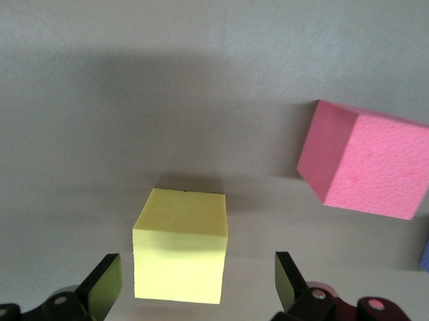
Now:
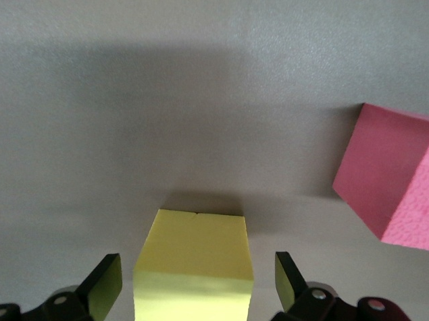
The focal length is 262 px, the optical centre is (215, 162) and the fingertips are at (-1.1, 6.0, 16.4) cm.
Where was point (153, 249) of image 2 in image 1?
[149, 216]
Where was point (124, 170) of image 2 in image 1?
[124, 155]
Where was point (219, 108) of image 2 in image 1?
[203, 103]
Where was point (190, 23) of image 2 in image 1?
[178, 35]
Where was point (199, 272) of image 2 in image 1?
[185, 230]
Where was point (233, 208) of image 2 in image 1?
[215, 187]
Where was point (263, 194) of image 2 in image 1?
[240, 175]
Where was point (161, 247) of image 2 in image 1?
[155, 214]
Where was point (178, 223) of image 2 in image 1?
[169, 198]
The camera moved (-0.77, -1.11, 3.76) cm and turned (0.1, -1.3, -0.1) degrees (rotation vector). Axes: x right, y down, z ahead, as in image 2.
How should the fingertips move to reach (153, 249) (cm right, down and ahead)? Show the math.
In image 1: (149, 216)
Lens distortion: small
Without the rotation = (149, 216) rotated by (-0.1, 1.3, 0.1) degrees = (155, 216)
Shift in y = 216 - 249 = -33 px
Pixels from centre = 216 - 162 = 54 px
Depth = (focal length * move down - pixels from centre * move ahead) / shift = (262 * (-1.11) - 54 * 3.76) / (-33) = (-290.82 - 203.04) / (-33) = -493.86 / (-33) = 15.0 cm
Right of the camera = (x - centre x) * depth / focal length = (153 - 215) * 15.0 / 262 = -3.5 cm
Down from the camera = (y - centre y) * depth / focal length = (249 - 162) * 15.0 / 262 = 5.0 cm
From the fingertips = (right, down, depth) - fingertips = (-3.5, 5.0, 15.0) - (-1.1, 6.0, 16.4) = (-2.4, -1.0, -1.4) cm
Would closing now pinch that exact spot? maybe
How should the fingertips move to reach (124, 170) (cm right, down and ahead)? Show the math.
In image 1: (124, 155)
Lens distortion: small
Without the rotation = (124, 155) rotated by (-0.1, 1.3, 0.1) degrees = (131, 155)
Shift in y = 155 - 170 = -15 px
Pixels from centre = 155 - 162 = -7 px
Depth = (focal length * move down - pixels from centre * move ahead) / shift = (262 * (-1.11) - (-7) * 3.76) / (-15) = (-290.82 - (-26.32)) / (-15) = -264.5 / (-15) = 17.6 cm
Right of the camera = (x - centre x) * depth / focal length = (124 - 215) * 17.6 / 262 = -6.1 cm
Down from the camera = (y - centre y) * depth / focal length = (170 - 162) * 17.6 / 262 = 0.5 cm
From the fingertips = (right, down, depth) - fingertips = (-6.1, 0.5, 17.6) - (-1.1, 6.0, 16.4) = (-5.0, -5.5, 1.2) cm
Would closing now pinch that exact spot? no
